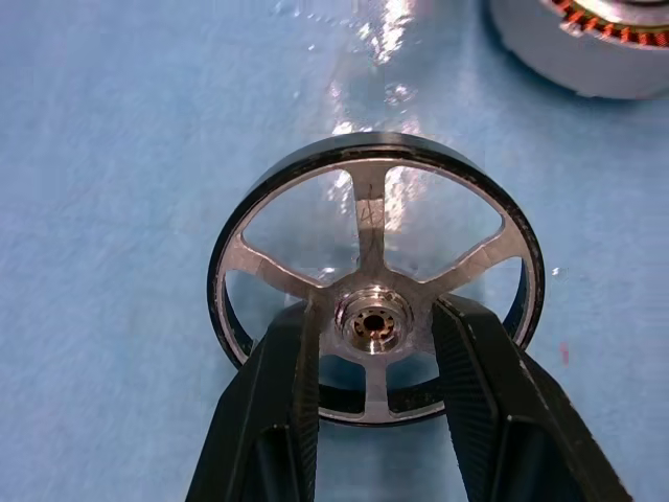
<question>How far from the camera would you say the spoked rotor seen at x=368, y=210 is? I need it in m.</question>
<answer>0.088 meters</answer>
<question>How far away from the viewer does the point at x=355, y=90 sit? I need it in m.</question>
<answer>0.163 meters</answer>
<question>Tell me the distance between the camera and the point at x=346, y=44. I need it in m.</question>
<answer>0.167 meters</answer>
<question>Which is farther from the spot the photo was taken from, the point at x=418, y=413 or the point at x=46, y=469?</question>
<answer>The point at x=46, y=469</answer>
